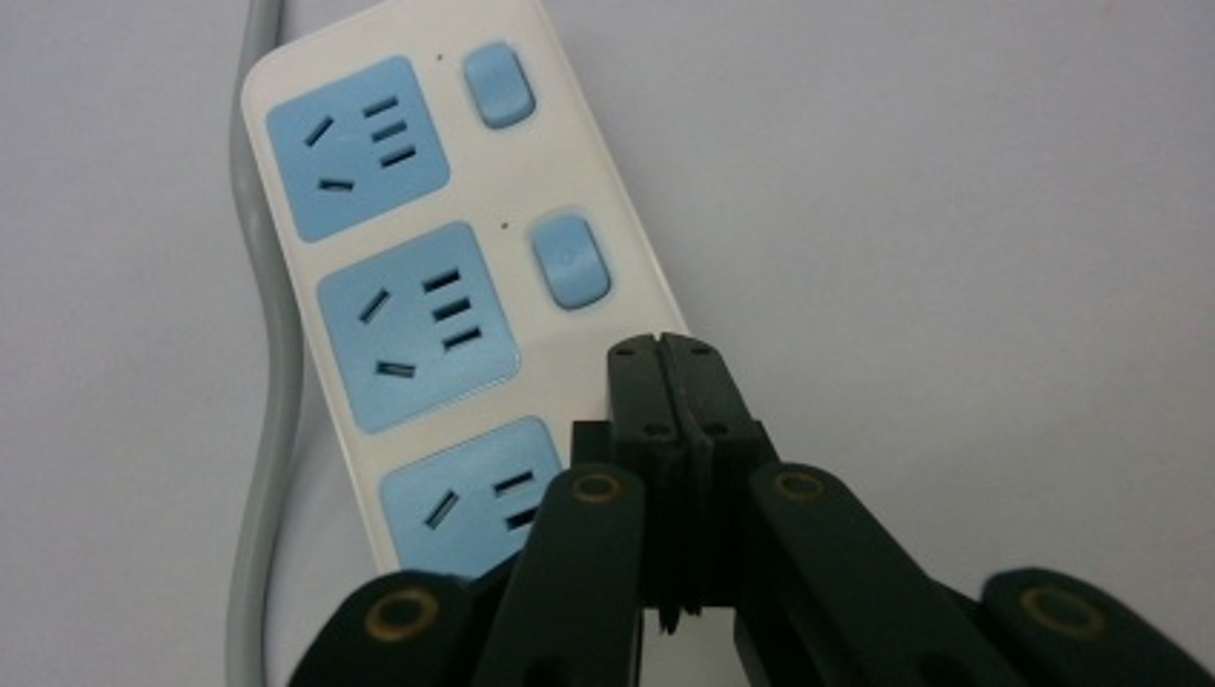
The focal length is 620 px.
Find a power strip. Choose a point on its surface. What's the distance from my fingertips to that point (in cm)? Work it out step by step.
Where the fingertips would meet: at (660, 385), depth ≈ 11.4 cm
Power strip: at (474, 264), depth ≈ 12.4 cm
Forward = object depth - fingertip depth = 12.4 - 11.4 = 1.0 cm
Right of the fingertips ≈ -3.6 cm
Down from the fingertips ≈ -2.3 cm
Total distance = √(forward² + right² + down²) = √(1.0² + (-3.6)² + (-2.3)²) = 4.4 cm
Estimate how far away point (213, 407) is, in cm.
15.6
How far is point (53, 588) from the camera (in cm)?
15.0
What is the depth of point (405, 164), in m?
0.130
